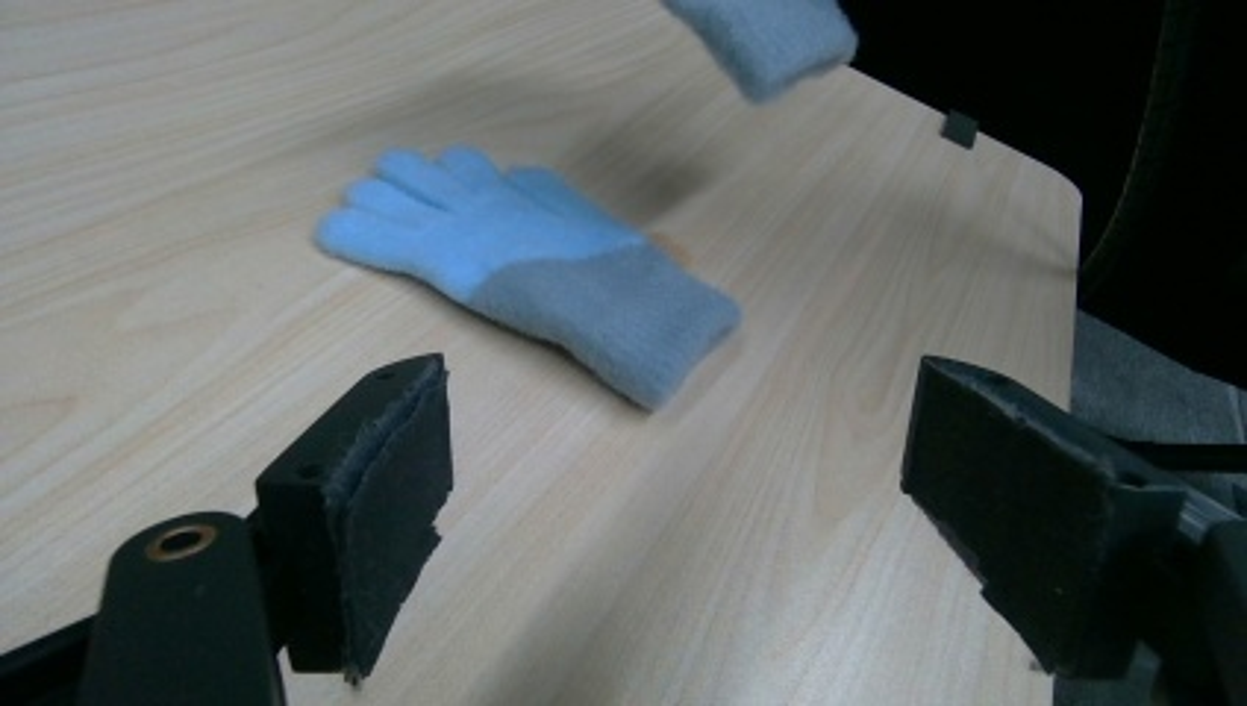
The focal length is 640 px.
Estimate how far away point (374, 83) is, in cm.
26.9
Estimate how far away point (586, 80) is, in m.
0.320
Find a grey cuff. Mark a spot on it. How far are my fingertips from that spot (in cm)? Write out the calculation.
Where the fingertips would meet: pixel (678, 395), depth ≈ 11.4 cm
Grey cuff: pixel (530, 272), depth ≈ 19.5 cm
Forward = object depth - fingertip depth = 19.5 - 11.4 = 8.1 cm
Right of the fingertips ≈ -3.8 cm
Down from the fingertips ≈ -3.2 cm
Distance = sqrt(forward^2 + right^2 + down^2) = sqrt(8.1^2 + (-3.8)^2 + (-3.2)^2) = 9.5 cm
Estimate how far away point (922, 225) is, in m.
0.309
